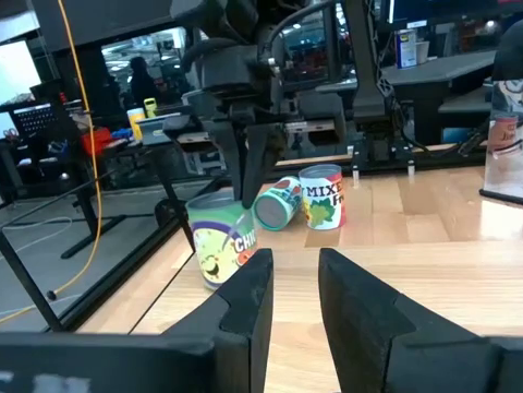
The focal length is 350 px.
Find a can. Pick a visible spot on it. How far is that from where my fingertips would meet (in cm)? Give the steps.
Where the fingertips would meet: pixel (294, 262), depth ≈ 11.0 cm
Can: pixel (220, 218), depth ≈ 33.4 cm
Ahead = object depth - fingertip depth = 33.4 - 11.0 = 22.4 cm
Right of the fingertips ≈ -4.9 cm
Down from the fingertips ≈ -0.2 cm
Total distance = √(ahead² + right² + down²) = √(22.4² + (-4.9)² + (-0.2)²) = 22.9 cm
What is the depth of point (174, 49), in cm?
347.9
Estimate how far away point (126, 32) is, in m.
3.478
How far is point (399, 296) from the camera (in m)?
0.074
